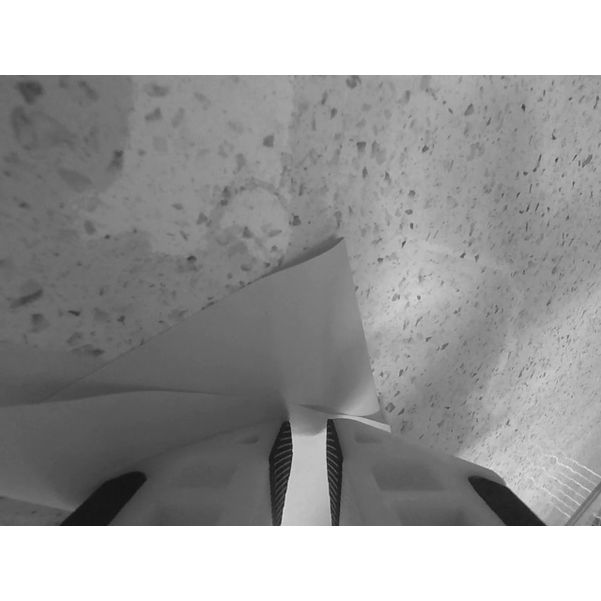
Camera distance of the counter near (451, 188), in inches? 3.8 in
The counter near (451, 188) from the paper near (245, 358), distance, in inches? 2.8 in
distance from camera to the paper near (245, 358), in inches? 3.0 in
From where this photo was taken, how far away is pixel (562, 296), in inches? 6.8 in
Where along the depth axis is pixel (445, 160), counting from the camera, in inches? 3.6 in
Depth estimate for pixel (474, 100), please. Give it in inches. 3.6 in
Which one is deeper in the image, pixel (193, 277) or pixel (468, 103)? Pixel (468, 103)
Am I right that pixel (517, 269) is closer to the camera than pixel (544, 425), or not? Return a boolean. True
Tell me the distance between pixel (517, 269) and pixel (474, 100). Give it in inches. 2.8 in
